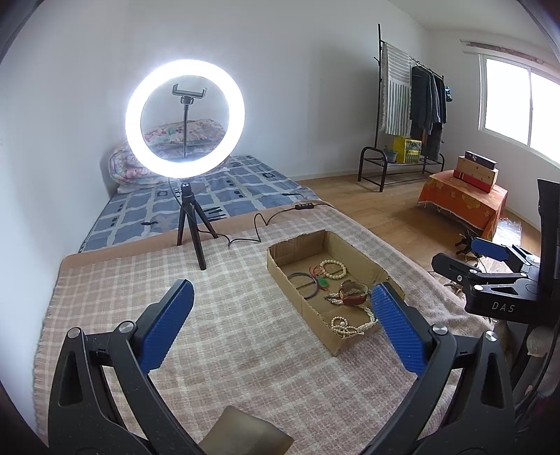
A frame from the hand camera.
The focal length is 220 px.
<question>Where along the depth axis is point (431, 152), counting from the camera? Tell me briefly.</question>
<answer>Roughly 2.02 m.</answer>
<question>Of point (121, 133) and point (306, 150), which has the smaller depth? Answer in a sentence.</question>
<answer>Point (121, 133) is closest.</answer>
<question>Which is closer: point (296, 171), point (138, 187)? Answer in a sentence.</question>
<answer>Point (138, 187) is nearer.</answer>
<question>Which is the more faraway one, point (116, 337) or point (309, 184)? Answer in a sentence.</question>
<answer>Point (309, 184) is the more distant one.</answer>
